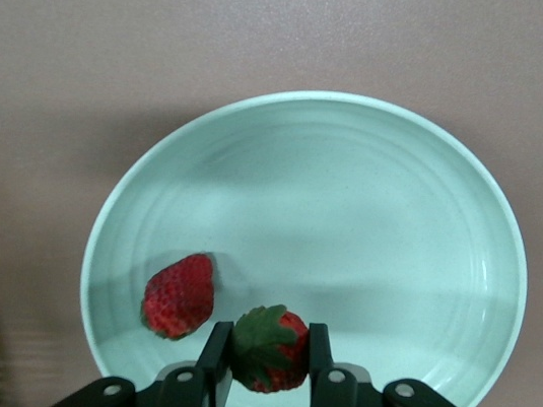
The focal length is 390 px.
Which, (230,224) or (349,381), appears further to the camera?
(230,224)

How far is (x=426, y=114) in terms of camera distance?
0.564 feet

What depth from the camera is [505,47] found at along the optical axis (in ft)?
0.531

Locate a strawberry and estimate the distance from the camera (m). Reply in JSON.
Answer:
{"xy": [268, 349], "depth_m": 0.135}

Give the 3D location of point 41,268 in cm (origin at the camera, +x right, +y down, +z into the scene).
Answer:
(-11.3, 3.2, 20.0)

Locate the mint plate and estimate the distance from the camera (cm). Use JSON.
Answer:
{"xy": [414, 214], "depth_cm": 18.1}

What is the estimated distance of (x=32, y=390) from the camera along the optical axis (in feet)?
0.731

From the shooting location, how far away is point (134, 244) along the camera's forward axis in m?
0.181

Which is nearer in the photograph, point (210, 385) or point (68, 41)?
point (210, 385)

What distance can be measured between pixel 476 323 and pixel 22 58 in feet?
0.779

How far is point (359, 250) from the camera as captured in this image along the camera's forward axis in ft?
0.617

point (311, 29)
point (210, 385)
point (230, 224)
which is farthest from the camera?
point (230, 224)

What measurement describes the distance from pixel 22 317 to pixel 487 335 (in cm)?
23.3

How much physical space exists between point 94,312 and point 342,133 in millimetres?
134

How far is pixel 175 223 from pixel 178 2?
9.4cm

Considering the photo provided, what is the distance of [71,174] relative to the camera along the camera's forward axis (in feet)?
0.605

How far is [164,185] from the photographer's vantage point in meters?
0.170

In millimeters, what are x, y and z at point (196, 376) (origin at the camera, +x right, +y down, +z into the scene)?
(-22, 52, 120)

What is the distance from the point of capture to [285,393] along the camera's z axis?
214 mm
